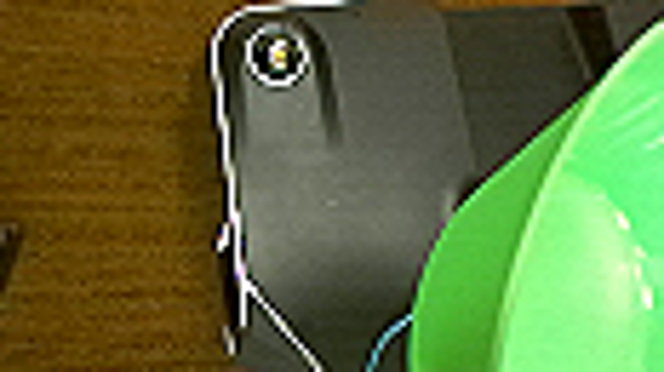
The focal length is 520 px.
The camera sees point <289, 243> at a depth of 447 mm.
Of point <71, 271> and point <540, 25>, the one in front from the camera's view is point <540, 25>.
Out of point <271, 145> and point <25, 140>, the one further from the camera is point <25, 140>.
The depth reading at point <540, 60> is 583 mm.
